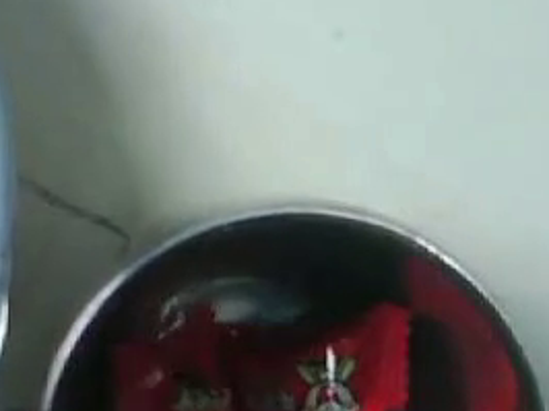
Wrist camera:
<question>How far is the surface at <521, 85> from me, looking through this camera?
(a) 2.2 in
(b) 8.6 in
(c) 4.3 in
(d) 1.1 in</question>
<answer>b</answer>
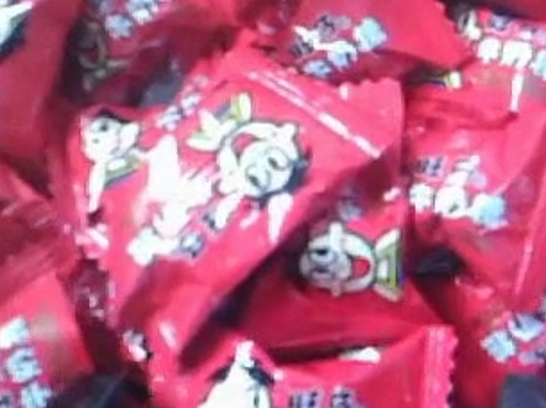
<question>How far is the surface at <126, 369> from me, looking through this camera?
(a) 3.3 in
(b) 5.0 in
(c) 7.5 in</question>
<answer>b</answer>
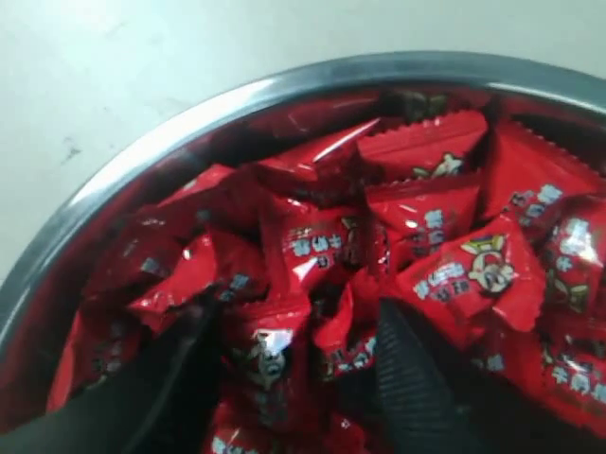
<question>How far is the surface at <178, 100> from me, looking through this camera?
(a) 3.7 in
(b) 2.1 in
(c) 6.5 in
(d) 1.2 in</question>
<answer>c</answer>
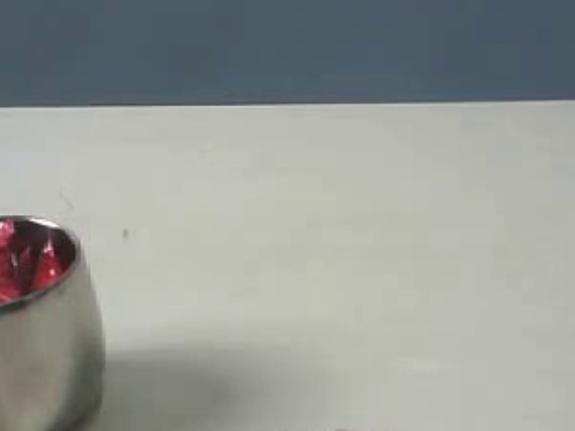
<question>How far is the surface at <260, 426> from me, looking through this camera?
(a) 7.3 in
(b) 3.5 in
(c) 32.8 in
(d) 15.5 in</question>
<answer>d</answer>
